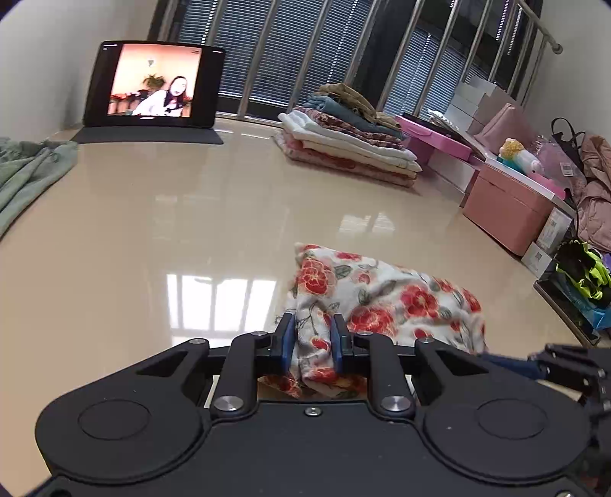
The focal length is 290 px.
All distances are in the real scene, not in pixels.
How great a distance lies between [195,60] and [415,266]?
0.573 metres

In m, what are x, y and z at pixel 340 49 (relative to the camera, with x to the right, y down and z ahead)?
(0.080, -0.602, 0.696)

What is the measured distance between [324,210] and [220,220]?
0.441 feet

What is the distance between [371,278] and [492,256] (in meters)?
0.348

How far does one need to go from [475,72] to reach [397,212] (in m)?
0.805

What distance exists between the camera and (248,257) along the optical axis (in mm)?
224

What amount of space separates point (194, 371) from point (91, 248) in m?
0.168

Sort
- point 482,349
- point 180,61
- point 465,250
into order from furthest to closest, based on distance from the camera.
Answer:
point 180,61, point 465,250, point 482,349

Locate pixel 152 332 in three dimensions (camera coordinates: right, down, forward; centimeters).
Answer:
(-9.1, 4.6, 13.7)

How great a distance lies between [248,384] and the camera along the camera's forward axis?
0.219 ft

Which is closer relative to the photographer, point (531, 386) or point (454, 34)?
point (531, 386)

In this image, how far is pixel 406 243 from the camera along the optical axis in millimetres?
336

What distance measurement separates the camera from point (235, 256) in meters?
0.219

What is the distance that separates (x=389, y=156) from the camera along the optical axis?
20.59 inches

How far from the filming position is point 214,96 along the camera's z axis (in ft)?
1.675

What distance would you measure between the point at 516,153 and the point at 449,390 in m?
0.649

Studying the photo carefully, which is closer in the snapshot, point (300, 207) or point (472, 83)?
point (300, 207)

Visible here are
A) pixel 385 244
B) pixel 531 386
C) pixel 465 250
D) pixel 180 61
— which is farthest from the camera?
pixel 180 61

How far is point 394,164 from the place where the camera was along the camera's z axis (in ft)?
1.735

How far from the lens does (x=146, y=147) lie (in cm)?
36.1

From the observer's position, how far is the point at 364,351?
9.8 cm

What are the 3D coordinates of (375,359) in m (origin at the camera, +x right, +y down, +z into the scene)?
(0.019, 0.034, 0.083)

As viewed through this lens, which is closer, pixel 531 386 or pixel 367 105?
pixel 531 386
